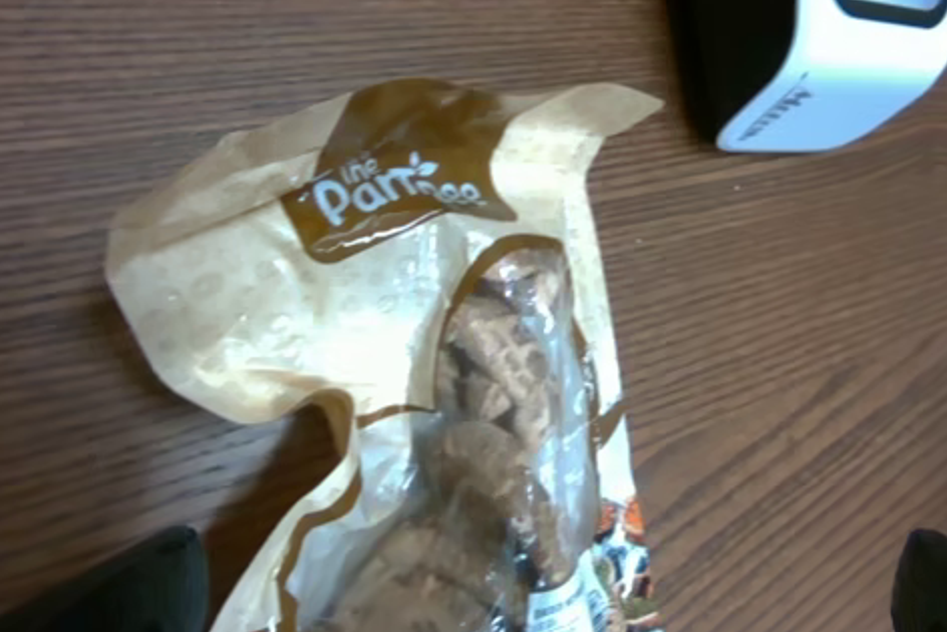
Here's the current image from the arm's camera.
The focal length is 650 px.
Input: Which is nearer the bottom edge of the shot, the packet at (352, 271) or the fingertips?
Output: The fingertips.
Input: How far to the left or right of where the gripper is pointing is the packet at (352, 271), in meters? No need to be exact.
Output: Left: 0.05 meters.
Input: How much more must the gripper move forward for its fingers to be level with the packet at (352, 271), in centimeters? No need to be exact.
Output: About 9 centimeters.
